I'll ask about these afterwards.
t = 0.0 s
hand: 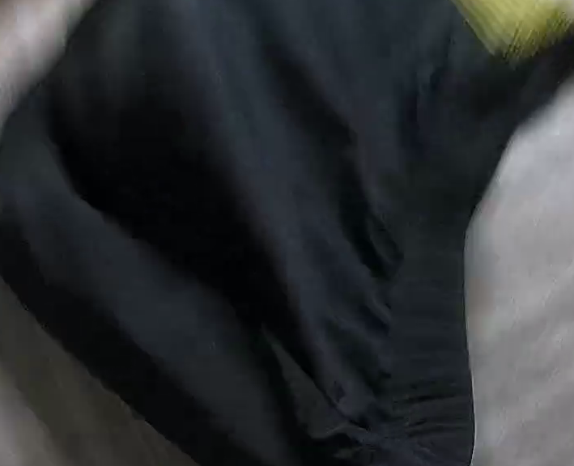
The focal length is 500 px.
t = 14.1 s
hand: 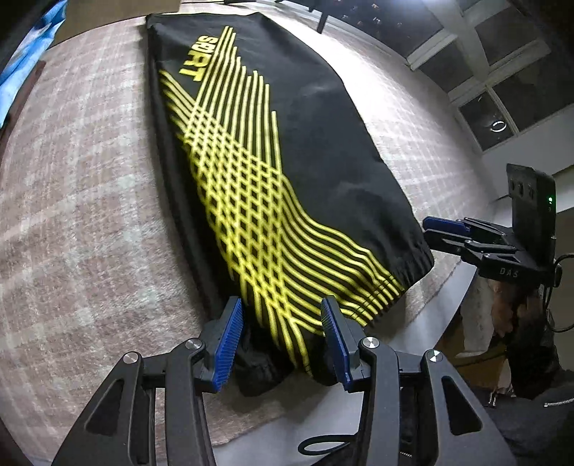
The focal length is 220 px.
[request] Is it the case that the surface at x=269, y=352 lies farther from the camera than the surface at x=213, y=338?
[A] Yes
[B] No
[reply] A
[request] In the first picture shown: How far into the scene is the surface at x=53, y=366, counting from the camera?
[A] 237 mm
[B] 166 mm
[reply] A
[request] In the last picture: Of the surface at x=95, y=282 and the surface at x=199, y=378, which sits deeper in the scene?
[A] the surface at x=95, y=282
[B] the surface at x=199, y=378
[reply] A
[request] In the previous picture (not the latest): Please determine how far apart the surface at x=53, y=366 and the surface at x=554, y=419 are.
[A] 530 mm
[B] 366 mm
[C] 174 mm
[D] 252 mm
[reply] D
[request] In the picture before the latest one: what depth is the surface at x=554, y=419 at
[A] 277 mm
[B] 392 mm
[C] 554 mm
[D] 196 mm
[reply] D
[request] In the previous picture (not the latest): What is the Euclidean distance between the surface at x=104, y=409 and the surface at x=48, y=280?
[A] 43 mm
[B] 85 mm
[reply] B
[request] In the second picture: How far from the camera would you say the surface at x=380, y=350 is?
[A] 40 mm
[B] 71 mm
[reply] B
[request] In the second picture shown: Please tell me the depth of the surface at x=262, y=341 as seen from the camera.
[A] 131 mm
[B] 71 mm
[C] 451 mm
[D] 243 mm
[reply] A
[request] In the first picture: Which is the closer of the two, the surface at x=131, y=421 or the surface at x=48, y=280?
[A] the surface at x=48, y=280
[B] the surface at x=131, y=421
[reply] A
